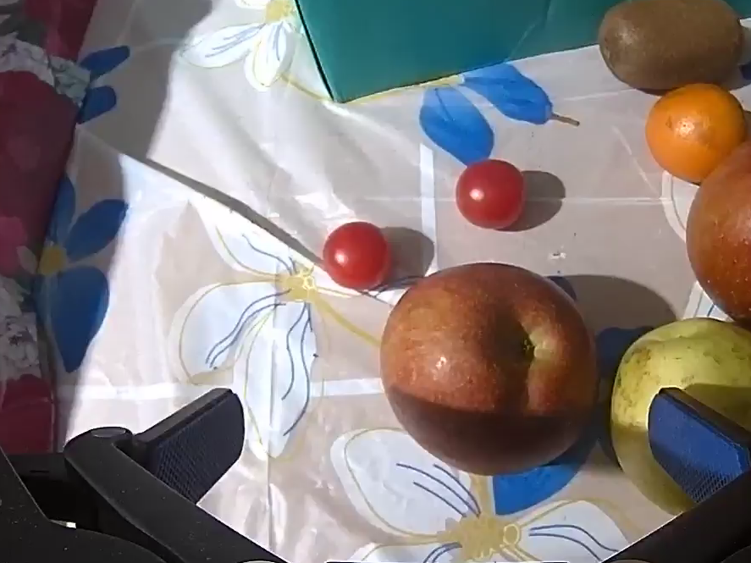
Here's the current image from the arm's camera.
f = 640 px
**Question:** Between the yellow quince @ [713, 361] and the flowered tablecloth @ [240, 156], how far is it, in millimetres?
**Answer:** Approximately 219 millimetres.

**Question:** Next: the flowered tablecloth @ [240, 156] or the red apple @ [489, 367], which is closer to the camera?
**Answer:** The red apple is closest.

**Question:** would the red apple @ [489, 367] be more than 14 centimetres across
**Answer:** No

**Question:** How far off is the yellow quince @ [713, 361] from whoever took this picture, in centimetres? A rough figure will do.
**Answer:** Around 17 centimetres.

